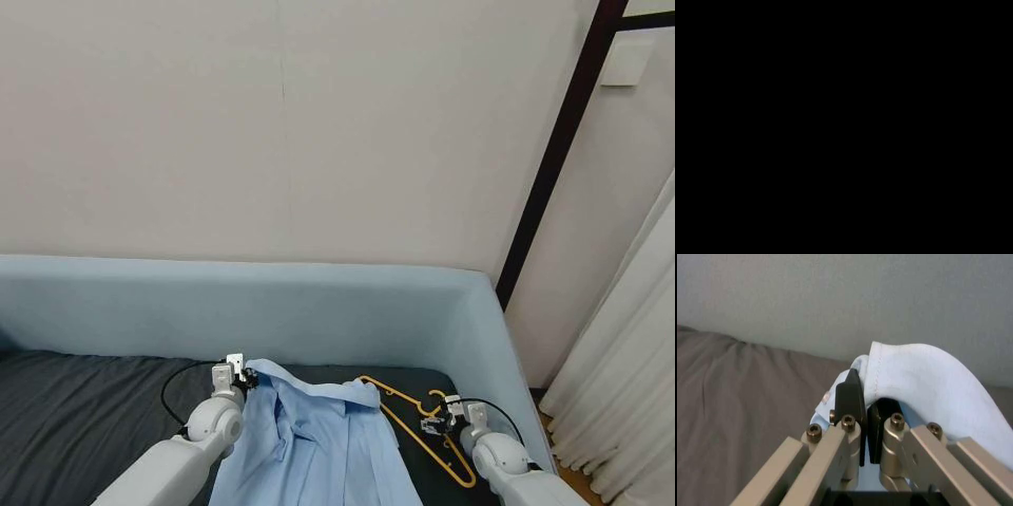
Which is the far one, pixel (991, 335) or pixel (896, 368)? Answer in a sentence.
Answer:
Pixel (991, 335) sits farther back.
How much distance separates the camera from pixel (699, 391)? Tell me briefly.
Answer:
33.4 centimeters from the camera.
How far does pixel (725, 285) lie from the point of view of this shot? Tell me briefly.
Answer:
Somewhere near 37.9 centimeters.
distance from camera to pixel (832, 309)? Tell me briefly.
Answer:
Depth: 37.9 centimeters.
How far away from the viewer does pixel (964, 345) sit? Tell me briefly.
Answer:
Roughly 38.0 centimeters from the viewpoint.
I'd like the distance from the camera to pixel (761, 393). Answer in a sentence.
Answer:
It's roughly 35.5 centimeters from the lens.
